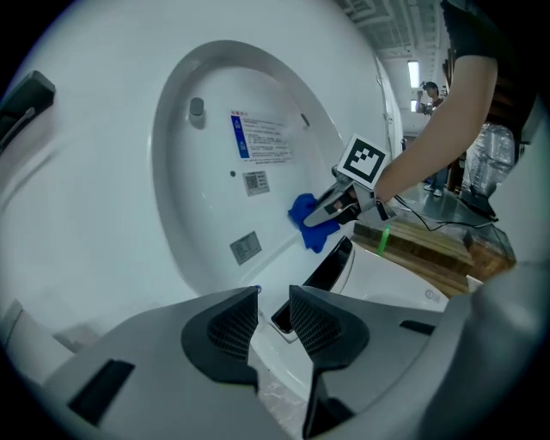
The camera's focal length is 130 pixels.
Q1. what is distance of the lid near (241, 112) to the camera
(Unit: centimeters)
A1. 18.8 cm.

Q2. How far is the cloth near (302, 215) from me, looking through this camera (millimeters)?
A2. The camera is 265 mm from the cloth near (302, 215).

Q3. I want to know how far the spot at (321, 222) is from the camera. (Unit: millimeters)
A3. Close to 242 mm.

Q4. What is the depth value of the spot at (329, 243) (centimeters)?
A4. Maybe 32.7 cm.

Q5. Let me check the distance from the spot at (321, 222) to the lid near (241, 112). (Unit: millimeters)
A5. Straight line: 253 mm.

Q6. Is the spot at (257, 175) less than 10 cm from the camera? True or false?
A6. false

